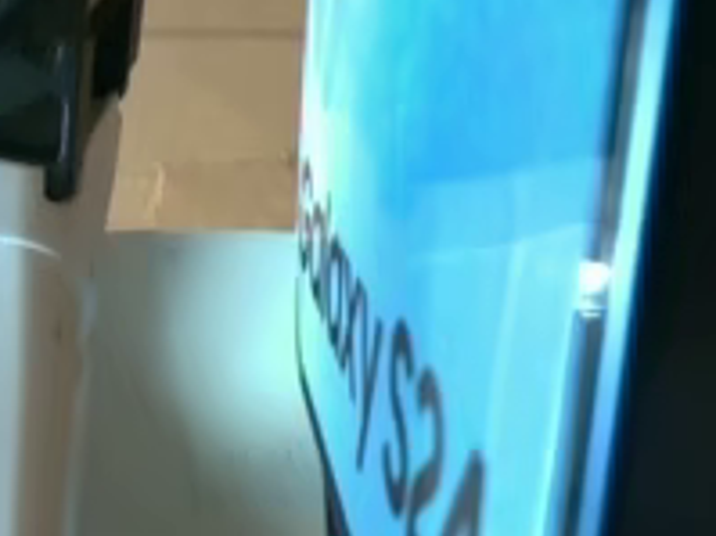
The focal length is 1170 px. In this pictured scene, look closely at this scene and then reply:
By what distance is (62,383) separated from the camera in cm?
26.6

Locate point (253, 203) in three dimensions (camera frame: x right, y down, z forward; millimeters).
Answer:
(-71, -43, 837)

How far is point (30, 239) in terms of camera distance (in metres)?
0.241

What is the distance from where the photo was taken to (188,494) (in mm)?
3656

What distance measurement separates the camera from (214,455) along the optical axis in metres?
3.609

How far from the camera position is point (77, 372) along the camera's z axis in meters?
0.269

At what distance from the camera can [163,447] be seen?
361.9cm

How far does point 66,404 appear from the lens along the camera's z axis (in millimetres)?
271

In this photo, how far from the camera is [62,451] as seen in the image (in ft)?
0.910

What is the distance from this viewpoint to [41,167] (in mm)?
234
